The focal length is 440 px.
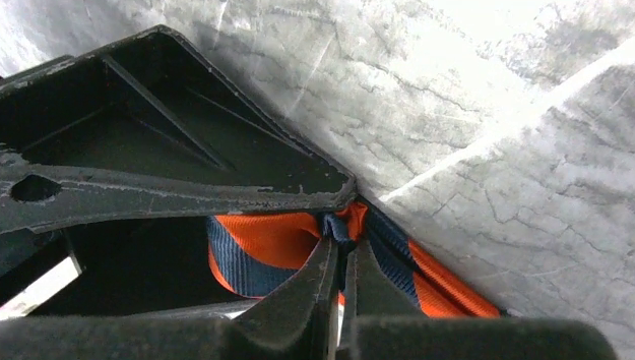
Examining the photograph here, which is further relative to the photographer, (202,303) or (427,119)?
(202,303)

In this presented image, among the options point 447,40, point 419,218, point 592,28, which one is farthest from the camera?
point 419,218

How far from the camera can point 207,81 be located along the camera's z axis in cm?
14.7

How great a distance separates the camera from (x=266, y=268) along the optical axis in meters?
0.144

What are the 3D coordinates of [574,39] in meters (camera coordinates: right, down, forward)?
(0.044, -0.024, 0.072)

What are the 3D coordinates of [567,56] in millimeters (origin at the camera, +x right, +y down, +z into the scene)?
(45, -22, 74)

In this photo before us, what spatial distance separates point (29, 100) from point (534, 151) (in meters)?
0.125

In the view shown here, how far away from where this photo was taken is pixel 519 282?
0.373 feet

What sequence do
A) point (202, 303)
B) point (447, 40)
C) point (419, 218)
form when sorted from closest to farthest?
point (447, 40), point (419, 218), point (202, 303)

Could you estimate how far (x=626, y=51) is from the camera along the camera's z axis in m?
0.067

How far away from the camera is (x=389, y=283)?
0.315 feet

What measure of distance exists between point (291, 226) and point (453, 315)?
2.32 inches

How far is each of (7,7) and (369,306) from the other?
1.009 ft

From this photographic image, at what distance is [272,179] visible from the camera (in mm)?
130

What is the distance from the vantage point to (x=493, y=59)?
8.5 cm

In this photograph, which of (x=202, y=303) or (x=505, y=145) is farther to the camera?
(x=202, y=303)

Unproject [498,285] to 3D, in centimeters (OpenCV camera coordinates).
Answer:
(5.2, 3.0, 12.0)

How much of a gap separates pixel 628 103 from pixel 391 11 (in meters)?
0.050

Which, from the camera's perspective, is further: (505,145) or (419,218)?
(419,218)

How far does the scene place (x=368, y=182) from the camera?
0.444 ft

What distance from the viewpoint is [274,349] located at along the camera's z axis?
0.043 m

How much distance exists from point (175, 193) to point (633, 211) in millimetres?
106
